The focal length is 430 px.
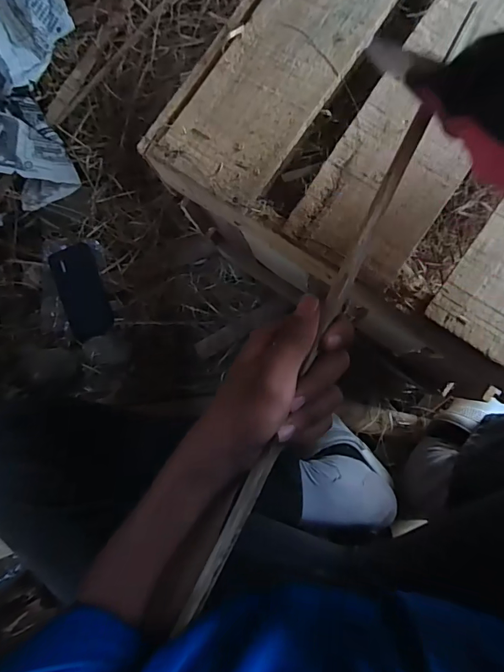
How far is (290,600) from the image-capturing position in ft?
1.170

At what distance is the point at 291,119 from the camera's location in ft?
1.085

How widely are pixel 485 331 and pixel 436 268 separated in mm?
55

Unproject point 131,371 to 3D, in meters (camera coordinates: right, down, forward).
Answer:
(-0.215, 0.063, 0.772)

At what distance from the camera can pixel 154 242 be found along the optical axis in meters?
0.771

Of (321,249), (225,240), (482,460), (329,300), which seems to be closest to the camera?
(329,300)

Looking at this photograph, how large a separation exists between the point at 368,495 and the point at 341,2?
514mm

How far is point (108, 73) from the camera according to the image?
0.769 meters

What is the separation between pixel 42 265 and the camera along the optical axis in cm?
80.7

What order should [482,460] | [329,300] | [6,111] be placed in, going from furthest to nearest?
[6,111]
[482,460]
[329,300]

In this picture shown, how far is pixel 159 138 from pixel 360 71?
164mm

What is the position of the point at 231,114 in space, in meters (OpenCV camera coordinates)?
(-0.016, -0.174, 0.338)

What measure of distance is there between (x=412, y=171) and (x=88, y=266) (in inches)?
24.85

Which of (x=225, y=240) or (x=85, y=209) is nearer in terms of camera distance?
(x=225, y=240)

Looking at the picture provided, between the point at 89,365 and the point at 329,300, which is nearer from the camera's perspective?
the point at 329,300

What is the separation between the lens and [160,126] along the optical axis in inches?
13.76

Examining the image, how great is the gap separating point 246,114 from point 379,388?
18.34 inches

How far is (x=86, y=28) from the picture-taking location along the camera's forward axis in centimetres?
76.2

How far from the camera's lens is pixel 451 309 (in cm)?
30.4

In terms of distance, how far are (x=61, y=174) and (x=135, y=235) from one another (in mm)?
169

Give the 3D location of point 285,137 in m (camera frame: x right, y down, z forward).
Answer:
(0.025, -0.152, 0.330)

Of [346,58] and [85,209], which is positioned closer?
[346,58]

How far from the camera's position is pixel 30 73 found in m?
0.749
